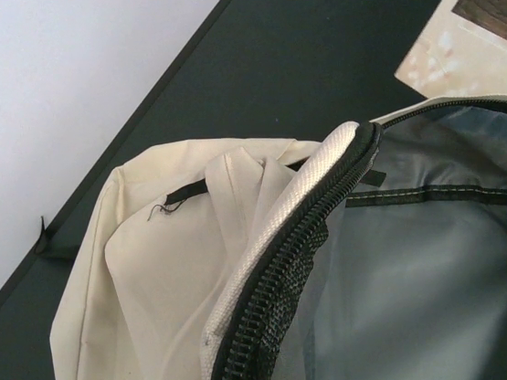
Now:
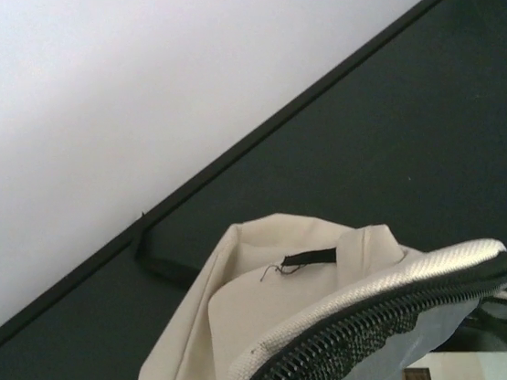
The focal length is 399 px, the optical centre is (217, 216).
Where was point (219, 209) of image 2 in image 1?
hidden
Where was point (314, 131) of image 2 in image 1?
[184, 99]
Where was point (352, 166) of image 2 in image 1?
[223, 123]
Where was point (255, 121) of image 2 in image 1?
[128, 105]
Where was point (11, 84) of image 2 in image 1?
out of view
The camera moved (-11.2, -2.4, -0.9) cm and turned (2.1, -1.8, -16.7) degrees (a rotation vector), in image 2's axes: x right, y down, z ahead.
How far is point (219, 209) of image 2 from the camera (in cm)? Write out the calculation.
Same point in image 1: hidden, so can't triangulate
Depth ~ 49.1 cm
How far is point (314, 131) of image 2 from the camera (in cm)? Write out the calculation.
Same point in image 1: (184, 99)
Lens distortion: small
With the camera's turn undone = (184, 99) rotated by (-2.1, 1.8, 16.7) degrees = (229, 112)
Shift in x = 229 - 314 = -85 px
Pixels from centre = 229 - 217 = 12 px
Depth = (focal length * move right - pixels from centre * move ahead) / shift = (399 * (-11.2) - 12 * (-0.9)) / (-85) = (-4468.8 - (-10.8)) / (-85) = -4458 / (-85) = 52.4 cm
